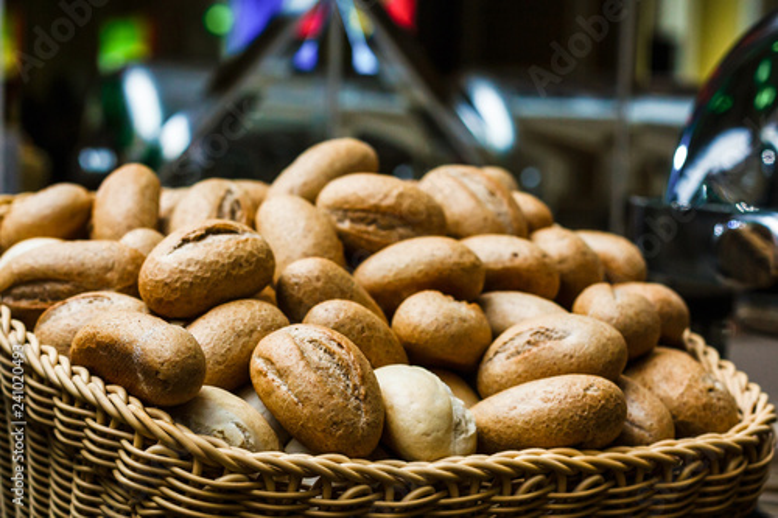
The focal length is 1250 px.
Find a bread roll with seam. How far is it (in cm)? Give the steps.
Location: (319, 389)
Edges: (266, 336), (375, 445)
Apparent size = sqrt((375 - 266)^2 + (445 - 336)^2) = 154 px
Physical size ≈ 10.0 cm
Depth = focal length * physical size / apparent size = 1250 * 10.0 / 154 = 81.2 cm
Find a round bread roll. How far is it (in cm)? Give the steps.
Location: (551, 414)
Edges: (476, 423), (626, 406)
Apparent size = sqrt((626 - 476)^2 + (423 - 406)^2) = 151 px
Physical size ≈ 10.0 cm
Depth = focal length * physical size / apparent size = 1250 * 10.0 / 151 = 82.8 cm
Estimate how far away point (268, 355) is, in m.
0.830
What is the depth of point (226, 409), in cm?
81.5
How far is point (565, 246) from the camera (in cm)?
107.1
